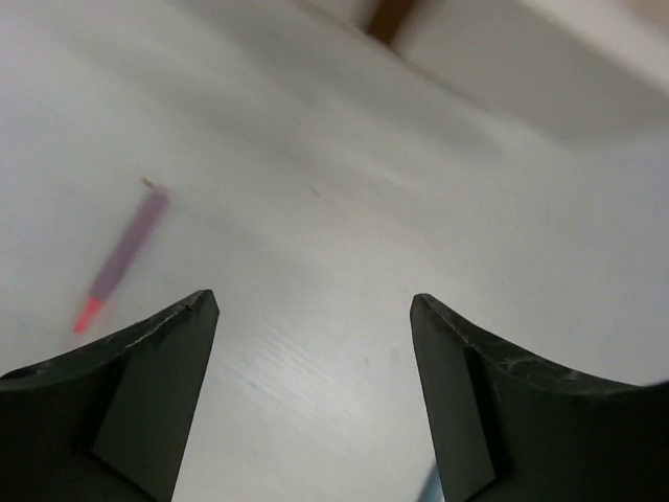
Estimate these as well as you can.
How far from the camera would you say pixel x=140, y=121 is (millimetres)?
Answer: 251
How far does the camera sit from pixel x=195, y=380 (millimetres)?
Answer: 129
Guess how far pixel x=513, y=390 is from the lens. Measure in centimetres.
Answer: 6.8
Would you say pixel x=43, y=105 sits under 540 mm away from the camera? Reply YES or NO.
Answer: YES
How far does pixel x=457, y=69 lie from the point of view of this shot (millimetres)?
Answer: 275
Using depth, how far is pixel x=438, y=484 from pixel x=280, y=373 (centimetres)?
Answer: 14.2
